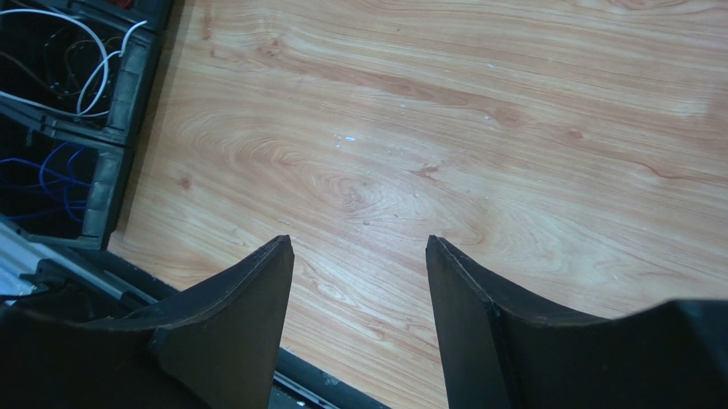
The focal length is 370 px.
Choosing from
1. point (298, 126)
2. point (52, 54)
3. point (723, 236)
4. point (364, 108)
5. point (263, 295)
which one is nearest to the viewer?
point (263, 295)

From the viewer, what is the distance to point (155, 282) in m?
0.42

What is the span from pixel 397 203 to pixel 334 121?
0.10 meters

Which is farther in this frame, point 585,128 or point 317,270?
point 317,270

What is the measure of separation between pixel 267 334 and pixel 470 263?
0.06 metres

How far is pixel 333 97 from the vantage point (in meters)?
0.33

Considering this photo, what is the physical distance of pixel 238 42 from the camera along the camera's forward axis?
1.219 ft

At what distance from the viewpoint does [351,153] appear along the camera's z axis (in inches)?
12.90

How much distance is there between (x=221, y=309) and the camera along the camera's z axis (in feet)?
0.25

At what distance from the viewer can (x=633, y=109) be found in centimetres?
25.1

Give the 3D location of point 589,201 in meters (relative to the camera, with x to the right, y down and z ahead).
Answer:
(0.165, -0.001, 0.261)

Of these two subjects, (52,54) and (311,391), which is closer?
(311,391)

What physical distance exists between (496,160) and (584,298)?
0.12 m

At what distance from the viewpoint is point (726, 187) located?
233 mm

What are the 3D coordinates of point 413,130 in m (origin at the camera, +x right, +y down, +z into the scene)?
(0.045, -0.061, 0.307)

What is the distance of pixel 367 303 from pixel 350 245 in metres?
0.05

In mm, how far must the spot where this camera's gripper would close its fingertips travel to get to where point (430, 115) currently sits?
187

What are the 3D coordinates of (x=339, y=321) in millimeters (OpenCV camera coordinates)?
(-18, 107, 333)

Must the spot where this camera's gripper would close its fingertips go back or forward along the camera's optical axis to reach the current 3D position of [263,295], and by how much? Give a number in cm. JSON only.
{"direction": "back", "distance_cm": 4.5}

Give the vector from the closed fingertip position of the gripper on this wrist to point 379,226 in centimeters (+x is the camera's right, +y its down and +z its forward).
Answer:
(1.8, 0.3, 17.0)

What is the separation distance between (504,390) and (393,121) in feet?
0.88

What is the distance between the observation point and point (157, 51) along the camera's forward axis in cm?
38.2

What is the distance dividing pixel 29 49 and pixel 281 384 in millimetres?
471

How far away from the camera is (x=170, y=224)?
407 millimetres

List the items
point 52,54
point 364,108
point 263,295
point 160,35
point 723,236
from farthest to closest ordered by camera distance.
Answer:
point 52,54 → point 160,35 → point 364,108 → point 723,236 → point 263,295

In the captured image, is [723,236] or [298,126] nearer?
[723,236]

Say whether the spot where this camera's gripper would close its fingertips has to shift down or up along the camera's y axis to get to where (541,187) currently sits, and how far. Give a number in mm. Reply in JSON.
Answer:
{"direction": "up", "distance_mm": 29}
